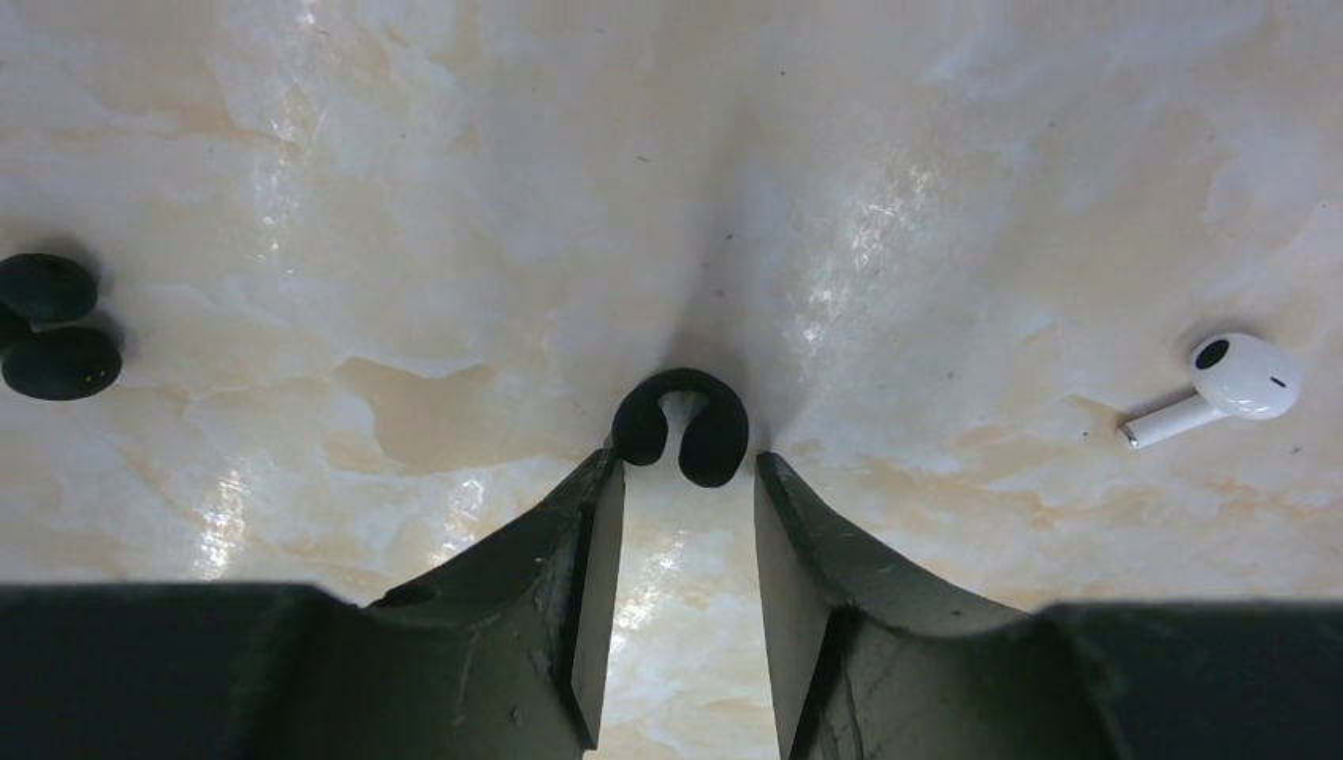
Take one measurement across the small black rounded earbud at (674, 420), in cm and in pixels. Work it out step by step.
Physical span ≈ 2.7 cm
Opposite edges: (622, 403), (746, 443)
Span in pixels = √((746 − 622)² + (443 − 403)²) = 130 px
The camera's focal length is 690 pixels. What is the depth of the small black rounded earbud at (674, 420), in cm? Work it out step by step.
Depth = focal length × physical span ÷ span in pixels = 690 × 2.7 ÷ 130 = 14.3 cm
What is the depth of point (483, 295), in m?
0.13
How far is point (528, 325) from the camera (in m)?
0.13
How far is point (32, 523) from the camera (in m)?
0.16
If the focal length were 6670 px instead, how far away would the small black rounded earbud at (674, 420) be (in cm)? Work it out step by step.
Depth = focal length × physical span ÷ span in pixels = 6670 × 2.7 ÷ 130 = 138.5 cm
